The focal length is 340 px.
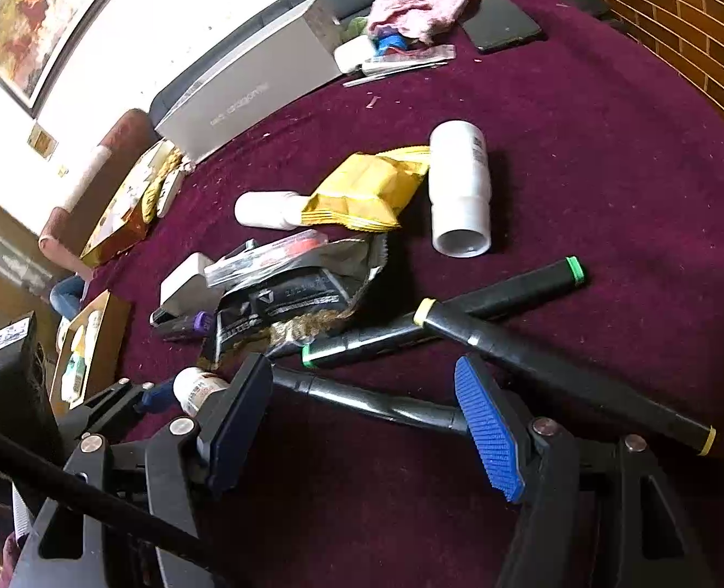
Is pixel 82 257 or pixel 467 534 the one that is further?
pixel 82 257

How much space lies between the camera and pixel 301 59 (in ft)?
1.076

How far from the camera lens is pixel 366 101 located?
0.984 ft

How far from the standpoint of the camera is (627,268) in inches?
4.81

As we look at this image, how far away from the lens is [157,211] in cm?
44.2

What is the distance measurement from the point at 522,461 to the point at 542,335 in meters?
0.083

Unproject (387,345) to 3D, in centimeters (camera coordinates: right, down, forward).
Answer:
(1.2, 2.5, 16.1)

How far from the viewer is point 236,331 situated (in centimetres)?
19.2

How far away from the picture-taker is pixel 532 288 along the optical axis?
13.5 cm

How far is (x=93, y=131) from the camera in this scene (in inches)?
57.89

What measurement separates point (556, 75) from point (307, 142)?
24.6 cm

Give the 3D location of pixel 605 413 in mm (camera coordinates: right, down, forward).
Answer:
(89, 46, 95)

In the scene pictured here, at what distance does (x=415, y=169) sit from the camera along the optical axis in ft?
0.660

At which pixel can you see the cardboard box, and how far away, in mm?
(90, 348), 316 mm

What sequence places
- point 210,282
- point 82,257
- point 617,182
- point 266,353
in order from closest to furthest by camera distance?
point 617,182 < point 266,353 < point 210,282 < point 82,257

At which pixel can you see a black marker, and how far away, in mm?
(368, 400), 145 mm

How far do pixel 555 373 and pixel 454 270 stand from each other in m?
0.081

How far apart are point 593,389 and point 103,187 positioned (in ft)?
5.861

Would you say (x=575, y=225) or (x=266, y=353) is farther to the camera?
(x=266, y=353)
